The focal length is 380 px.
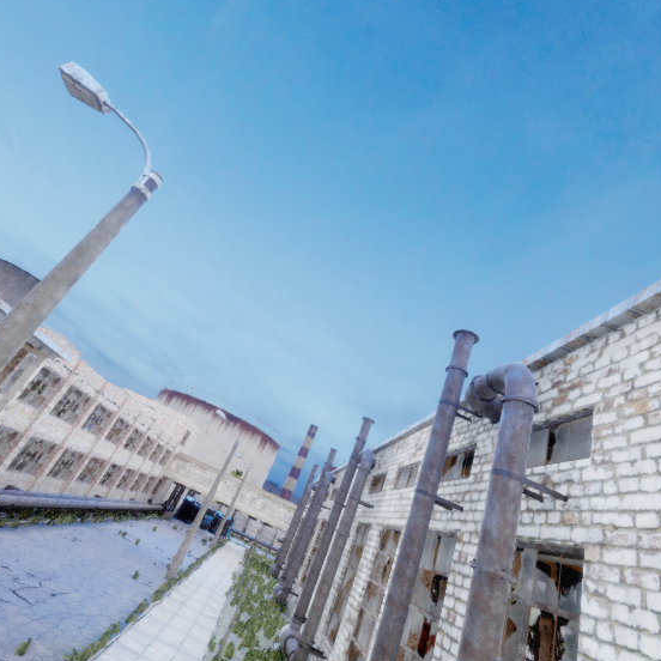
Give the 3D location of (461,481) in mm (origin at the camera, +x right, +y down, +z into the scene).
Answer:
(3850, 4466, 11270)

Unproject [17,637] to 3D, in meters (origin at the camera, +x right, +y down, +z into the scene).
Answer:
(-8.85, 8.70, 10.88)

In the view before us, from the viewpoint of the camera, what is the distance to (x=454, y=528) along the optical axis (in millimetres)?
10525

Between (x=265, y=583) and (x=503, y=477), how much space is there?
38.1 meters

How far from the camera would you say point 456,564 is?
31.7 feet

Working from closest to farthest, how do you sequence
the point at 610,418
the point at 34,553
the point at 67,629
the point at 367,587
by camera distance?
the point at 610,418, the point at 67,629, the point at 367,587, the point at 34,553

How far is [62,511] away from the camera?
2753 centimetres

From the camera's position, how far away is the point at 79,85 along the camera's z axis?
6244mm

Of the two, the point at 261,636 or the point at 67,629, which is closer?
the point at 67,629

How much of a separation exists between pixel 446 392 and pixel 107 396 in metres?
26.8

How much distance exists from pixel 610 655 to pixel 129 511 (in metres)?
45.9

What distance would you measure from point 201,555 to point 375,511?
2668 centimetres

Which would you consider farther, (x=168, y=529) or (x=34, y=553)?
(x=168, y=529)

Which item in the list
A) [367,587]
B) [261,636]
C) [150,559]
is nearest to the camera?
[367,587]

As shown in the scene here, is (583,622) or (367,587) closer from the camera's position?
(583,622)

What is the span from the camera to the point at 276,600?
2963 cm

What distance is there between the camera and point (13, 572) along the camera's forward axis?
14723mm

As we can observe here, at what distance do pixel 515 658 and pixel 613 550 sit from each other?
35742mm

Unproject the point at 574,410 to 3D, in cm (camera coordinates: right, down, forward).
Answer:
(499, 164, 786)

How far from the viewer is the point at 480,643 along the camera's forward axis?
19.5 feet

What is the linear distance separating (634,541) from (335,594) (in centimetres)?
1769

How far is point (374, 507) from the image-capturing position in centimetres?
1906

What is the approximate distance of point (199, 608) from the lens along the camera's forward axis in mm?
20631
